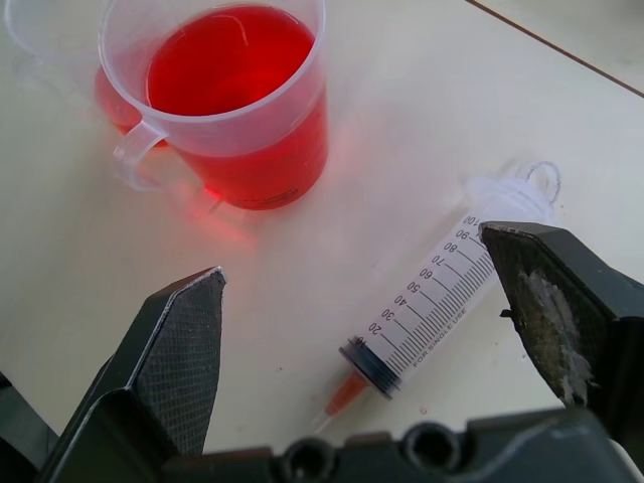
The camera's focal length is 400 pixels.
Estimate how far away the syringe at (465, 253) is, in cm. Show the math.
True span ≈ 17.9 cm
Opposite edges: (334, 394), (550, 163)
Span in pixels = √((550 − 334)² + (394 − 163)²) = 316 px
Depth = focal length × true span / span in pixels = 400 × 17.9 / 316 = 22.7 cm
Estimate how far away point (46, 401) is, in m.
0.21
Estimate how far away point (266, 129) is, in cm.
14.4
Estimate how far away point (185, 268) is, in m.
0.22
